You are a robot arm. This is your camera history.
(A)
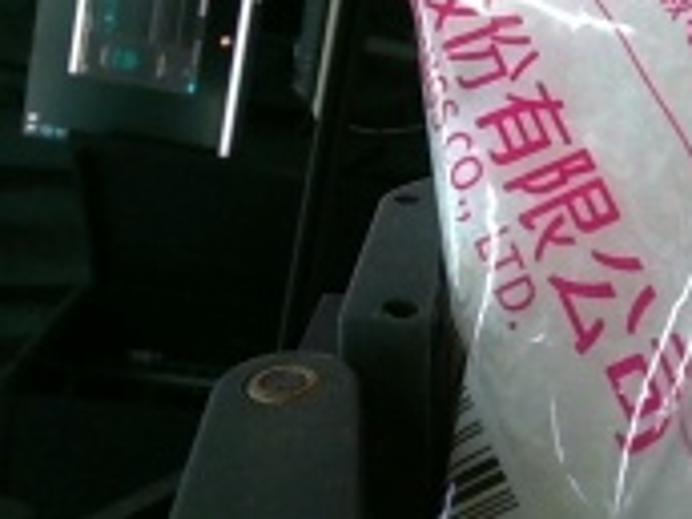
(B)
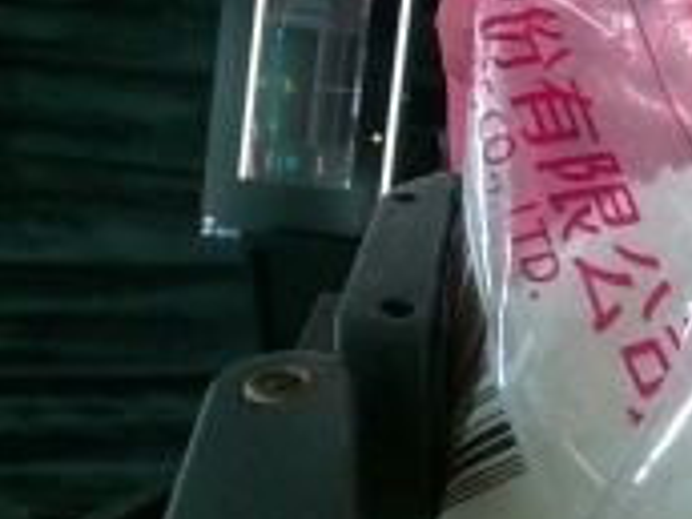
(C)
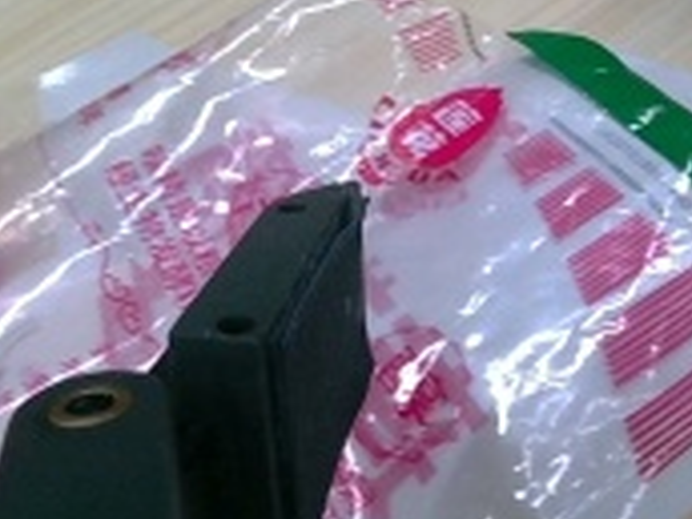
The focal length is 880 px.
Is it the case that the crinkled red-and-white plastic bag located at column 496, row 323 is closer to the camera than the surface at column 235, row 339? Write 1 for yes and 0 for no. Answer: 0
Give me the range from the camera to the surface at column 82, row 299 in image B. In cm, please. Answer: Roughly 246 centimeters.
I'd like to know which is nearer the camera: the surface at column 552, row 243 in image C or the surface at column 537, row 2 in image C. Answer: The surface at column 552, row 243 in image C.
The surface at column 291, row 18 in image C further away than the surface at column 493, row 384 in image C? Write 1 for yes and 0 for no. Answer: 1
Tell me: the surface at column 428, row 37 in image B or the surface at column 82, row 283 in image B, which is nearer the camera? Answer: The surface at column 428, row 37 in image B.
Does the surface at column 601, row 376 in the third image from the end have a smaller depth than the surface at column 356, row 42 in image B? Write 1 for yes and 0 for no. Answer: 1
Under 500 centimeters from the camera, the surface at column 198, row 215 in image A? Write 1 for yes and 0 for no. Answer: 1
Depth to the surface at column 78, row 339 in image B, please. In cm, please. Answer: Roughly 249 centimeters.
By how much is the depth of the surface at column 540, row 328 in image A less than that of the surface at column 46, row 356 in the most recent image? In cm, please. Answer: 6 centimeters.
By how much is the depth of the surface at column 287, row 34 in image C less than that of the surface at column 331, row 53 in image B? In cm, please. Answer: 167 centimeters.
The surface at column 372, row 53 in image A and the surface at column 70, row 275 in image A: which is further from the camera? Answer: The surface at column 70, row 275 in image A.
